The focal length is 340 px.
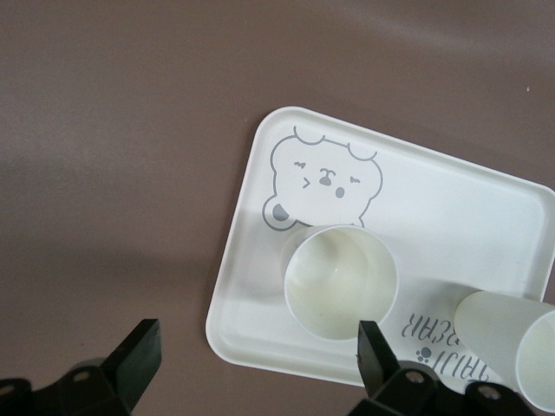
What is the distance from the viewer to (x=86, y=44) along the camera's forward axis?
0.263 m

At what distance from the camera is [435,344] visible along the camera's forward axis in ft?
1.049

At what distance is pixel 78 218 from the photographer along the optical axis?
26.9cm

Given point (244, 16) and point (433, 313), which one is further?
point (433, 313)

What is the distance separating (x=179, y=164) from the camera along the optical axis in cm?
27.8

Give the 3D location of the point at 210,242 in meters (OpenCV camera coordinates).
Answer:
(-0.059, 0.026, 0.285)

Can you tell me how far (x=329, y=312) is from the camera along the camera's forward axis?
254mm

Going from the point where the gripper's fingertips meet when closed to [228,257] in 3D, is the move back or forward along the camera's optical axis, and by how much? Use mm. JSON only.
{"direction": "forward", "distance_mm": 119}

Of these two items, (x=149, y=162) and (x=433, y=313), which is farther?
(x=433, y=313)

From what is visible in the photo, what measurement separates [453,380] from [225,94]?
34.2 centimetres

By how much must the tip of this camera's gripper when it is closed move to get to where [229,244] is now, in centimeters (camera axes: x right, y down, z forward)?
(-3.1, -3.5, 11.2)

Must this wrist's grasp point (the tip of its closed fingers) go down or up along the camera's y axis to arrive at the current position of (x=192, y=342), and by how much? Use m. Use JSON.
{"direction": "down", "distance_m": 0.050}

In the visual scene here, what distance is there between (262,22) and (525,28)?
0.252 metres

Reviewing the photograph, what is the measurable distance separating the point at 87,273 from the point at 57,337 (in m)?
0.057

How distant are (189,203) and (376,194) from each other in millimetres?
164

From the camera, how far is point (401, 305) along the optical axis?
31.2 cm

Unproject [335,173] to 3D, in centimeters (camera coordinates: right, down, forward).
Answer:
(4.8, -3.3, 29.6)

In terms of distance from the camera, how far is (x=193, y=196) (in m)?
0.281

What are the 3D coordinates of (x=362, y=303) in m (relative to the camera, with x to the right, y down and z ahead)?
(0.061, 0.068, 0.248)

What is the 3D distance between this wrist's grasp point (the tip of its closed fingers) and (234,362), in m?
0.136

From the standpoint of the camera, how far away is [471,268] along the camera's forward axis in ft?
1.053

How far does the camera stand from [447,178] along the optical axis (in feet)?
1.025

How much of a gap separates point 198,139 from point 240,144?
3.5cm

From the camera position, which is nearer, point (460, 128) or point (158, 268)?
point (158, 268)

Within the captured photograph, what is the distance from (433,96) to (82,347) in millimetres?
375
